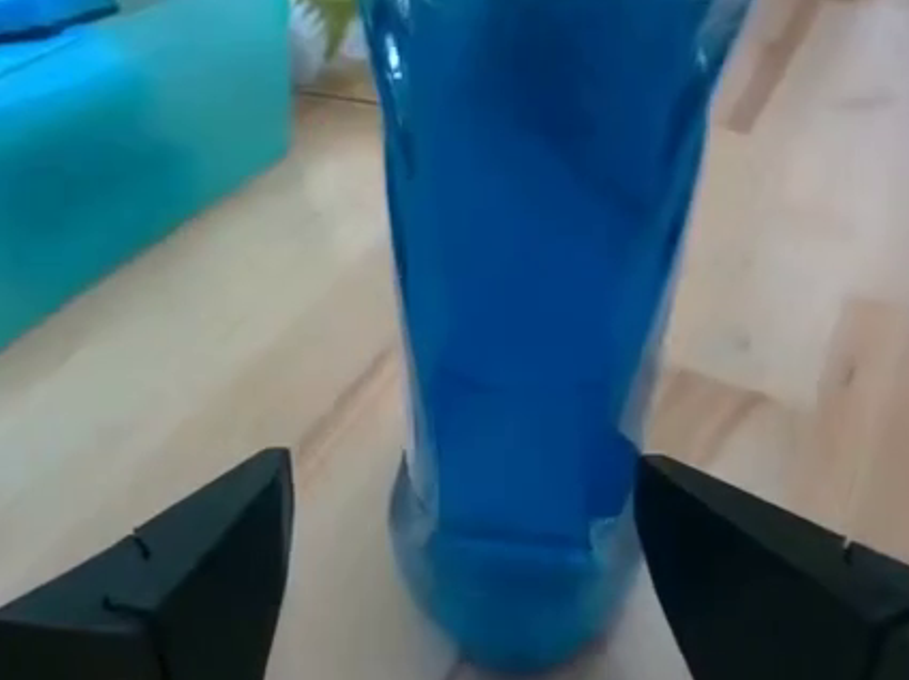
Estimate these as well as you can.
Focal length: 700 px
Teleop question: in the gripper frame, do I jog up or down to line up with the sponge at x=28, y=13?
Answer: up
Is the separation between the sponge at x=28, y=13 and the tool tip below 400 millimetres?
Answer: yes
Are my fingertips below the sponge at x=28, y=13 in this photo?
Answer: yes
